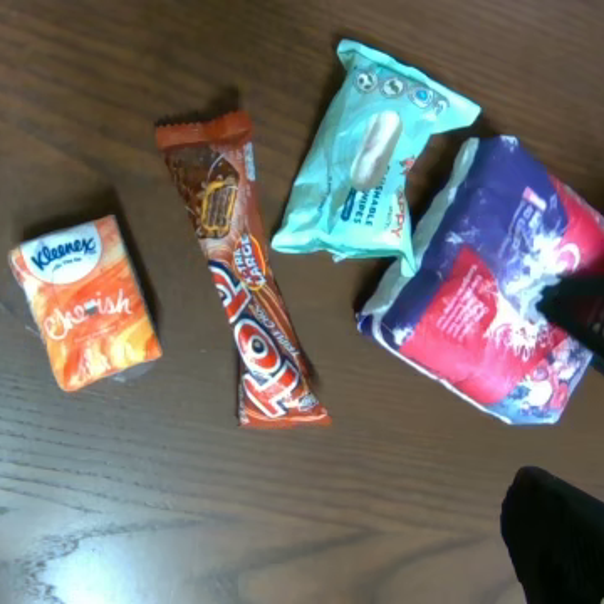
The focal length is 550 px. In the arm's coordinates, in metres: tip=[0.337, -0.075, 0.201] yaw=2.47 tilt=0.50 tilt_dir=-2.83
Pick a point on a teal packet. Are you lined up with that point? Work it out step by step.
Teal packet: at (393, 108)
Where the gripper would land: (133, 356)
Error right in the image ≈ 0.131 m
Error up in the image ≈ 0.129 m
Image right, in the arm's axes = (cos(yaw), sin(yaw)) = (cos(2.47), sin(2.47)) = (-0.783, 0.622)
Image up, in the arm's axes = (-sin(yaw), cos(yaw)) = (-0.622, -0.783)
Move = error right · image right + error up · image up = 0.131 · (-0.783, 0.622) + 0.129 · (-0.622, -0.783) = (-0.183, -0.020) m
Target = tip + move = (0.337, -0.075) + (-0.183, -0.020) = (0.154, -0.095) m
Distance to move = √((-0.183)² + (-0.020)²) = 0.184 m
Lined up (within 0.02 m)? 0.184 ≥ 0.02, so no
